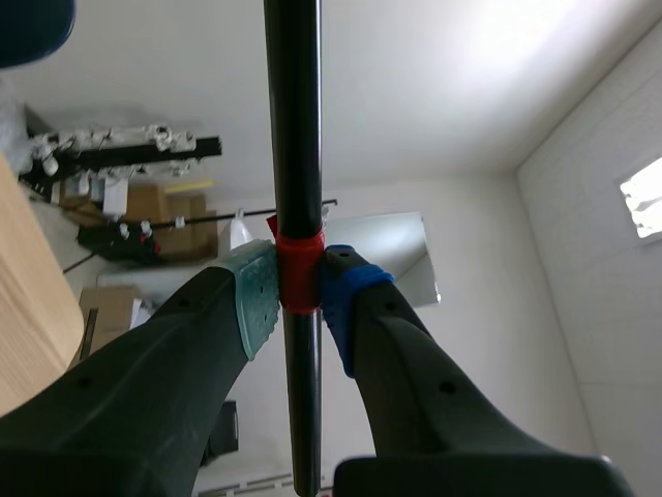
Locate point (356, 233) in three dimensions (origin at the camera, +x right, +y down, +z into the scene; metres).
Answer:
(0.130, -0.088, 2.800)

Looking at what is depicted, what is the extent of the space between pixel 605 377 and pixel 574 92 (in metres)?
1.610

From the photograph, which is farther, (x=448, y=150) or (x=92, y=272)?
(x=448, y=150)

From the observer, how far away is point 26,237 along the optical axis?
45.2 centimetres

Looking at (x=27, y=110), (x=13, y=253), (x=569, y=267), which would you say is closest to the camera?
(x=13, y=253)

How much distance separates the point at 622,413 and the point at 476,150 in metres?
1.745

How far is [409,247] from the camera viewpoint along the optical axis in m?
2.852

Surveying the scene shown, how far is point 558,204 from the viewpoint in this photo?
99.05 inches

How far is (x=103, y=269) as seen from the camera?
89.20 inches

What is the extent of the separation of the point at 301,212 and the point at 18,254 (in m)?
0.468

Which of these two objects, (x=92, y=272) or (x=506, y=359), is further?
(x=506, y=359)

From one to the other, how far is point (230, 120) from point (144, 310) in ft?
3.604

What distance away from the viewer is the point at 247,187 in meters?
2.515

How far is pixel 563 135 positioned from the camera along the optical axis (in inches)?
94.53

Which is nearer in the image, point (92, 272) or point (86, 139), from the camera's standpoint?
point (86, 139)

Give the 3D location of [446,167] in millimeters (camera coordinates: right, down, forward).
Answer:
(739, -536, 2747)

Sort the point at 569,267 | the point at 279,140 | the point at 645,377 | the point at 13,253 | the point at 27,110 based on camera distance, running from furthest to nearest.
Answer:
the point at 569,267, the point at 645,377, the point at 27,110, the point at 13,253, the point at 279,140

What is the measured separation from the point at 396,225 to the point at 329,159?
72.9 centimetres

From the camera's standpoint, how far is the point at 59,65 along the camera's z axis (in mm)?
1451

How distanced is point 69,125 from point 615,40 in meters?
2.428

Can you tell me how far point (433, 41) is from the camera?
63.46 inches

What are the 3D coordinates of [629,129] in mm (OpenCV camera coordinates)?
(1394, -555, 1905)

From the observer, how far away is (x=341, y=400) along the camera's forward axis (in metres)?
2.480
